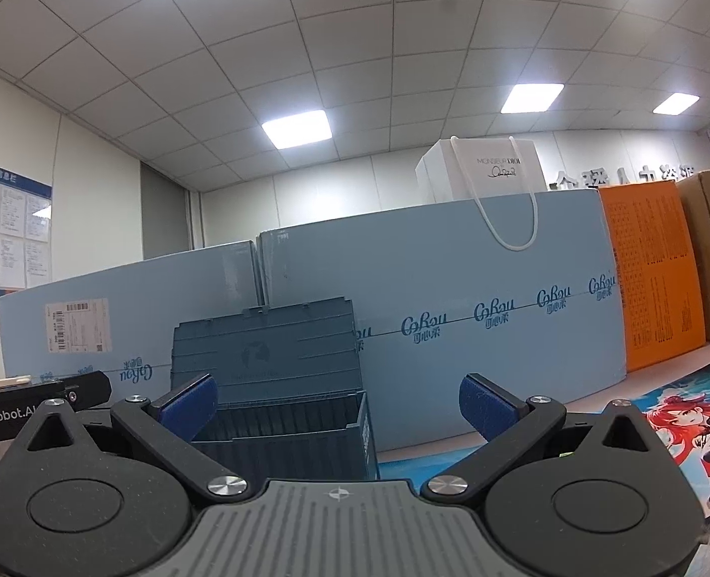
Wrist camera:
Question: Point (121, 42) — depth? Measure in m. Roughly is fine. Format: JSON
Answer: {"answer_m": 1.53}

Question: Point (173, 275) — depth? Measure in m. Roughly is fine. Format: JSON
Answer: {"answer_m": 0.43}

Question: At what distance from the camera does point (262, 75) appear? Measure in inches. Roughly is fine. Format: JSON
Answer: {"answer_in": 91}

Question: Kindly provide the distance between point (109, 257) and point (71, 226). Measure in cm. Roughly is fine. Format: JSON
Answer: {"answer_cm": 48}

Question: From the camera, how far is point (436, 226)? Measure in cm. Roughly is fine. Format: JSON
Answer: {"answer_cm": 42}

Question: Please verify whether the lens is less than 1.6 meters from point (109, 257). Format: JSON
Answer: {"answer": false}

